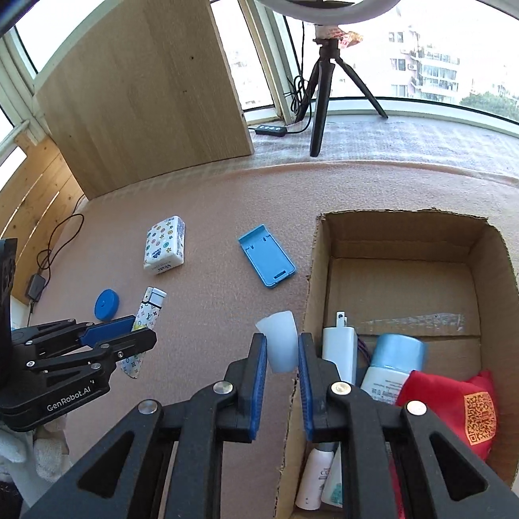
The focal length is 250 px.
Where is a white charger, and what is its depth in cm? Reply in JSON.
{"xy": [338, 351], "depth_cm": 16.5}
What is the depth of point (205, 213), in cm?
33.8
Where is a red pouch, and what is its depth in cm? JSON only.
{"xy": [452, 407], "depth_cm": 10.9}
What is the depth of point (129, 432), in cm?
5.3
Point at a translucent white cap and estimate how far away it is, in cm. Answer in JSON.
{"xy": [280, 339], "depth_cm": 12.0}
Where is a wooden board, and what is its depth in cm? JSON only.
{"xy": [149, 92], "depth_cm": 30.0}
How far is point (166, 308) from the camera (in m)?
0.274
